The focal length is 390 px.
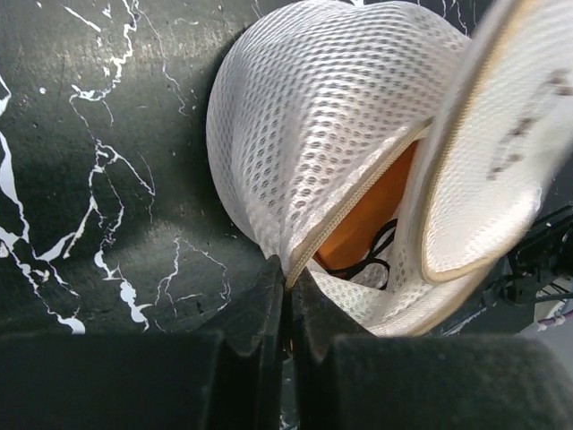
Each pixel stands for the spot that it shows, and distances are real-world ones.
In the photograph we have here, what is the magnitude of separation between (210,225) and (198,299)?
5.0 centimetres

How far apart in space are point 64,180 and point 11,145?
2.8 centimetres

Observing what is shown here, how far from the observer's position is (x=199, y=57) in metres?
0.225

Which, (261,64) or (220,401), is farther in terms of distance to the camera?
(261,64)

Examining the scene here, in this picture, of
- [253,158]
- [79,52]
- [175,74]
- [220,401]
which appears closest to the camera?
[220,401]

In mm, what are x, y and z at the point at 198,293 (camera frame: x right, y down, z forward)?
(-57, 51, 253)

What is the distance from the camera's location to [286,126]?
0.438 ft

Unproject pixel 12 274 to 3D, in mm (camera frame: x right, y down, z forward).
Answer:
(-143, 31, 201)

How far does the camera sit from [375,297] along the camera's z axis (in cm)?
17.2

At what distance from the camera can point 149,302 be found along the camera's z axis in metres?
0.238

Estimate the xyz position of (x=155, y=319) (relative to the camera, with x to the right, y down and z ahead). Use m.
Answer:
(-0.082, 0.065, 0.243)

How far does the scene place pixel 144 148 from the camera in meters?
0.220

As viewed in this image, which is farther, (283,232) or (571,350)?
(571,350)

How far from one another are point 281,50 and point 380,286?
0.110 metres

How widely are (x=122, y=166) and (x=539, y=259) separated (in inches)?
17.69

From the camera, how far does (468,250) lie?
19.1 centimetres

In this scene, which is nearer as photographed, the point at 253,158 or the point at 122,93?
the point at 253,158

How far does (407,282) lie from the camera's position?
176mm

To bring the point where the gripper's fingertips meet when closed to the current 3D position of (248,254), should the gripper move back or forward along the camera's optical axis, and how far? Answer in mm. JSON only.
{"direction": "forward", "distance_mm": 115}

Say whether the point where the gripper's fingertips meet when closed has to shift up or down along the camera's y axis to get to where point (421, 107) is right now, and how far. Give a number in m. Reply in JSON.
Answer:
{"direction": "up", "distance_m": 0.054}

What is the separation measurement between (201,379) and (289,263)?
0.270 feet

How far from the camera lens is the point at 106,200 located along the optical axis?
0.216 m

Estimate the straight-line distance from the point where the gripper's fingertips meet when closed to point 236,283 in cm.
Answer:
12.3

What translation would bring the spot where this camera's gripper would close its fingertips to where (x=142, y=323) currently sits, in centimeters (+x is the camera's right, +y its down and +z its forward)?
(-8.9, 4.8, 9.0)

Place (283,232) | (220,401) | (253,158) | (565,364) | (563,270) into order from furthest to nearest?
(565,364) → (563,270) → (253,158) → (283,232) → (220,401)

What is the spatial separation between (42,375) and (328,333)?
0.055m

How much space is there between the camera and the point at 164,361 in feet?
0.106
